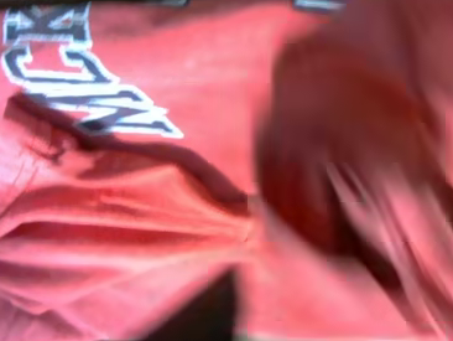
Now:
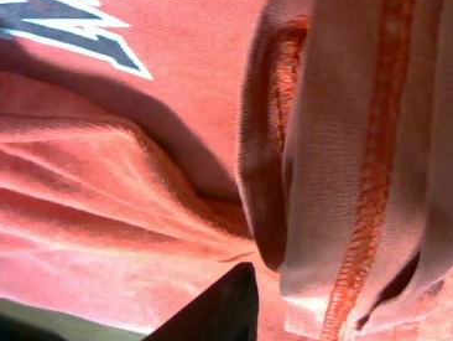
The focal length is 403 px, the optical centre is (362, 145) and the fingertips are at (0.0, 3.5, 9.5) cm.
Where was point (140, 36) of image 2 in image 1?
[176, 115]
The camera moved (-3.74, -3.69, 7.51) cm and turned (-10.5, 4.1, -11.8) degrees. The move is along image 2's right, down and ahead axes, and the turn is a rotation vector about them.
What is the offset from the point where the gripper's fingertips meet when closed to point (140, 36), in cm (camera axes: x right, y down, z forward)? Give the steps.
Same point in image 1: (176, 115)
Lens distortion: small
Corrected for the turn = (176, 115) rotated by (10.5, -4.1, 11.8) degrees = (150, -7)
Disparity in y = -7 − 36 = -43 px
Pixels from centre = -7 − 145 = -152 px
Depth = (focal length × move down − pixels from centre × move ahead) ÷ disparity = (403 × (-3.69) − (-152) × 7.51) ÷ (-43) = (-1487.07 − (-1141.52)) ÷ (-43) = -345.55 ÷ (-43) = 8.0 cm
Right of the camera = (x − centre x) × depth ÷ focal length = (140 − 362) × 8.0 ÷ 403 = -4.4 cm
Down from the camera = (y − centre y) × depth ÷ focal length = (36 − 145) × 8.0 ÷ 403 = -2.2 cm
Offset = (right, down, depth) − fingertips = (-4.4, -2.2, 8.0) − (0.0, 3.5, 9.5) = (-4.4, -5.7, -1.5) cm
Would closing now pinch that exact spot? no
